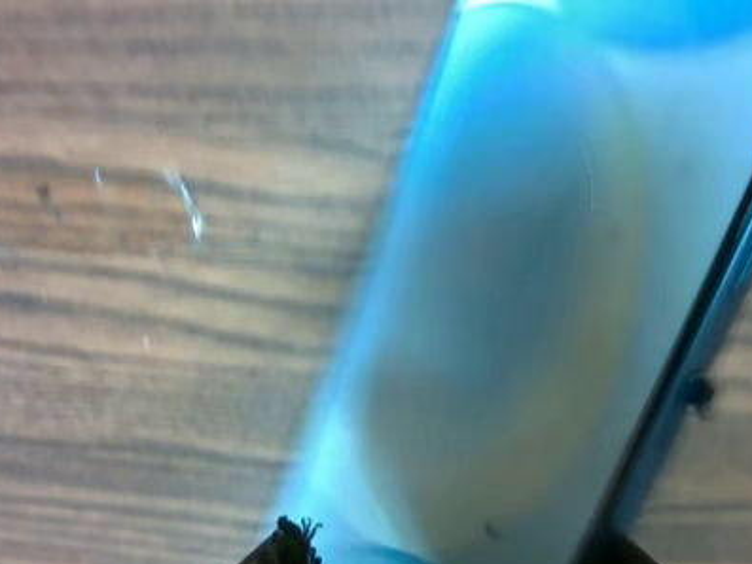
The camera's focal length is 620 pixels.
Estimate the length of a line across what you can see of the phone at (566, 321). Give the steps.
Real size ≈ 7.4 cm
Edges: (379, 232), (688, 380)
Apparent size = √((688 - 379)² + (380 - 232)²) = 343 px
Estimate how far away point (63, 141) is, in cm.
13.0
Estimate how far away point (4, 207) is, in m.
0.133
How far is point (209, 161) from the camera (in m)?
0.129
